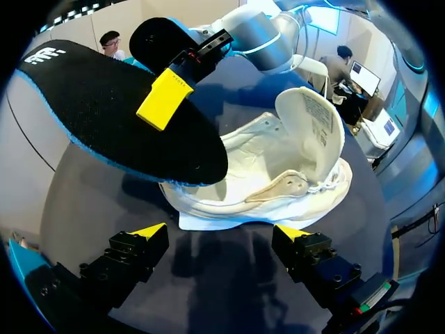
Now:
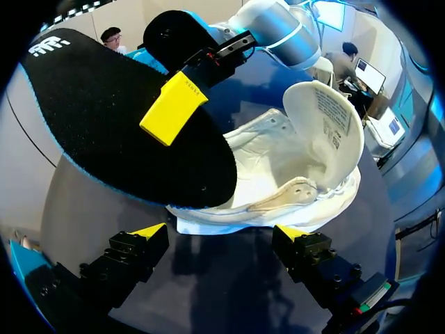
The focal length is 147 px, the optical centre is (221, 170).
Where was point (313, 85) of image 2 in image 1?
[300, 90]
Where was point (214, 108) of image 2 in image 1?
[212, 113]
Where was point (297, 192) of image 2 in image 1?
[289, 184]
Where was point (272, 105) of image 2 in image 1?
[266, 109]
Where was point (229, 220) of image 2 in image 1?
[227, 211]
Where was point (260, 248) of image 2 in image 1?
[258, 242]
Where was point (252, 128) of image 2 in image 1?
[248, 130]
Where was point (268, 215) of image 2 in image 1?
[264, 206]
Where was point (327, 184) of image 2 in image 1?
[318, 178]
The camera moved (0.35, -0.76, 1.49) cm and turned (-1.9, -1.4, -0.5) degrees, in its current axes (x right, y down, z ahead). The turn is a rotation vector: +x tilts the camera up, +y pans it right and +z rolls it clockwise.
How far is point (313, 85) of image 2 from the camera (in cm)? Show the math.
Same point in image 1: (300, 90)
Lens distortion: too large to triangulate
Depth ≈ 7.1 cm
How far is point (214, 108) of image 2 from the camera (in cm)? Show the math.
Same point in image 1: (212, 113)
Lens distortion: small
With the camera's turn undone = (212, 113) rotated by (1.9, 1.4, 0.5) degrees = (216, 107)
Shift in x = 216 - 214 = 2 px, too small to triangulate
Depth ≈ 31.2 cm
